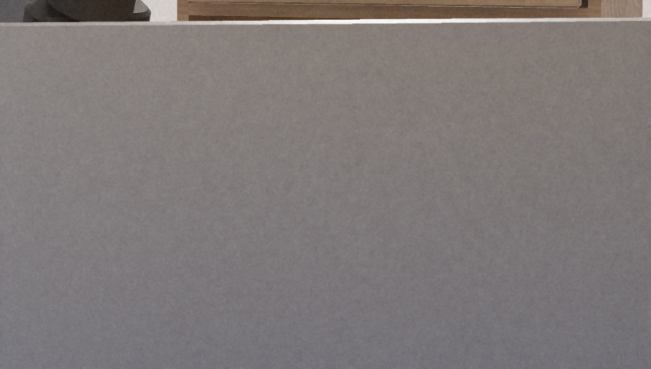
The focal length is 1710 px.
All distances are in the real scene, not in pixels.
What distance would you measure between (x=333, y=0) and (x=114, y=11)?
249 mm

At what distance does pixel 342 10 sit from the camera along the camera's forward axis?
3.803 ft

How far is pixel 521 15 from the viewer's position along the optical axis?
1.119 meters

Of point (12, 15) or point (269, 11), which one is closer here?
point (269, 11)

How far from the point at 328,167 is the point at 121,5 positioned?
0.779 m

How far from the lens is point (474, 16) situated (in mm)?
1129

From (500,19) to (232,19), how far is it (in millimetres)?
695

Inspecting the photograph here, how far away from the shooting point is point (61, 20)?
4.356ft

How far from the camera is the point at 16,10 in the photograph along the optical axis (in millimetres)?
2777

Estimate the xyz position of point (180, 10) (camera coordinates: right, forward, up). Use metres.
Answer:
(-0.102, 1.198, 0.122)

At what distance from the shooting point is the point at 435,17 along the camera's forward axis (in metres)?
1.138

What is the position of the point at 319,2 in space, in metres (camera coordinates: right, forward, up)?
(-0.004, 1.151, 0.122)

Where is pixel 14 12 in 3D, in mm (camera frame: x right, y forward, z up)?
(-505, 2778, 279)

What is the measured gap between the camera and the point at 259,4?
117.8cm

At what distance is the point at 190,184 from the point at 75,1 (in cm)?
77.0

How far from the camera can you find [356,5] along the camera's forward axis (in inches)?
45.48

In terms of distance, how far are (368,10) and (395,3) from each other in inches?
1.03

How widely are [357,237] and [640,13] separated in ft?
2.361

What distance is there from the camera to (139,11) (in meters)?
1.368

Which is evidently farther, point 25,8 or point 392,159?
point 25,8

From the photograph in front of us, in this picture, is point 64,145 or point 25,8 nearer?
point 64,145

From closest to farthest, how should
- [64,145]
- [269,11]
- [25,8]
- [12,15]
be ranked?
[64,145] → [269,11] → [25,8] → [12,15]

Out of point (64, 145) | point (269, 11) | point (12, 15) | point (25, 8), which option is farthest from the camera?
point (12, 15)
